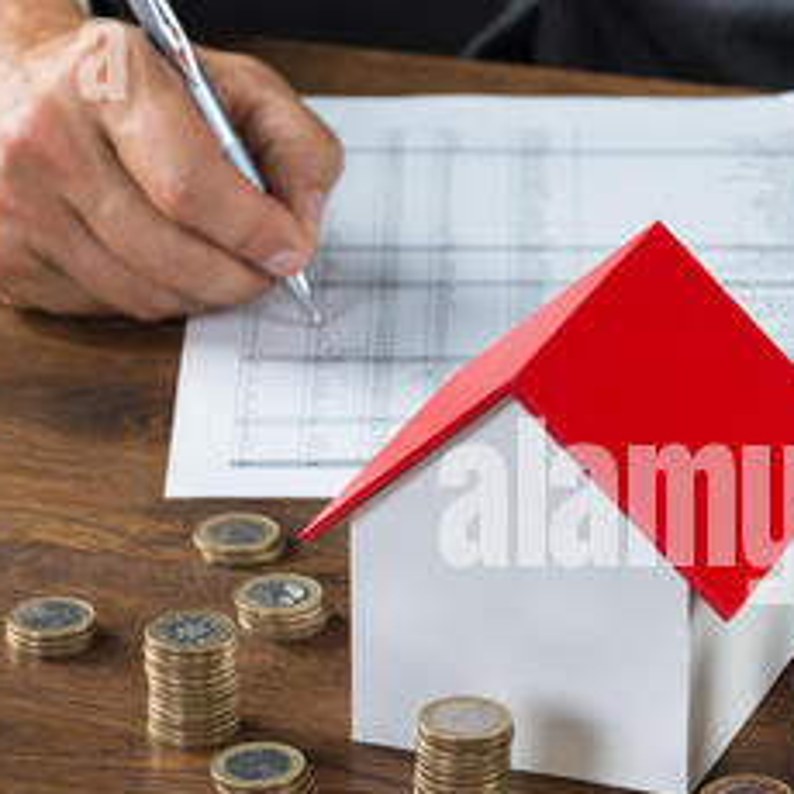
how far away is the red roof of model house at (x=650, y=398) from the camera in this shot
~80.2 cm.
How far off is the model house at (x=598, y=529) from whoever took this picture?
~79.1 cm.
How far is the spot at pixel (x=405, y=467) from where the picture was taken?
~80.2 cm.
How far from the camera would you say the white paper at (x=540, y=229) is?
~109.5 cm.
Roughly how far is the white paper at (x=540, y=229) from the model house at (x=598, y=529) in the actual scene?
~31.9 cm.
